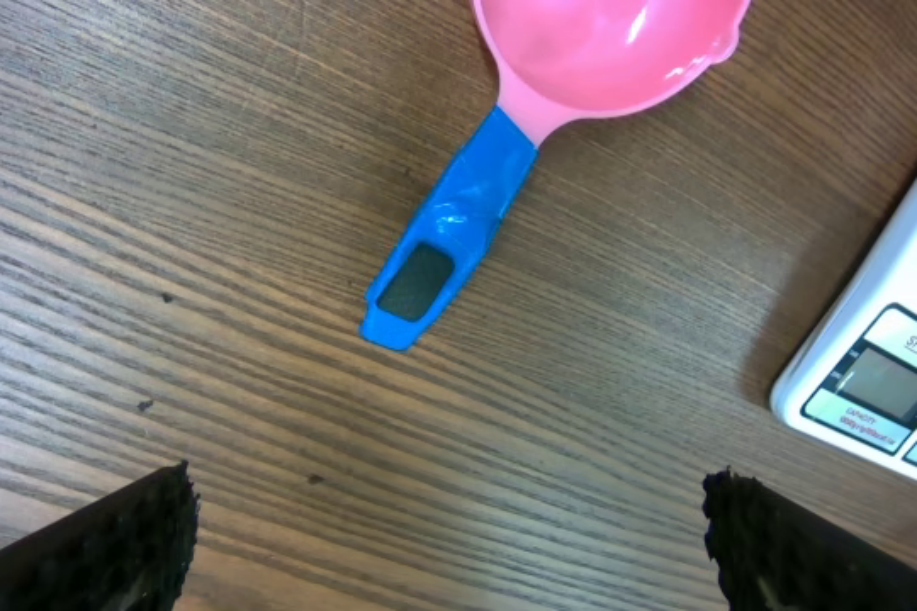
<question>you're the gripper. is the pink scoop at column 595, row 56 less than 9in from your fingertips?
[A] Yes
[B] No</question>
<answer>A</answer>
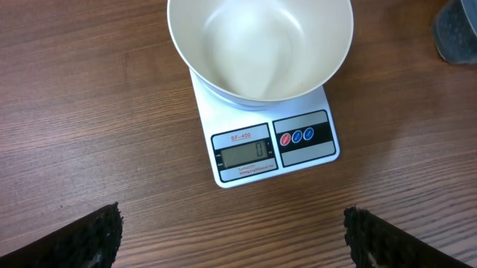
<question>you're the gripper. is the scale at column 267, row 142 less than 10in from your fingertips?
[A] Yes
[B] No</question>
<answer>A</answer>
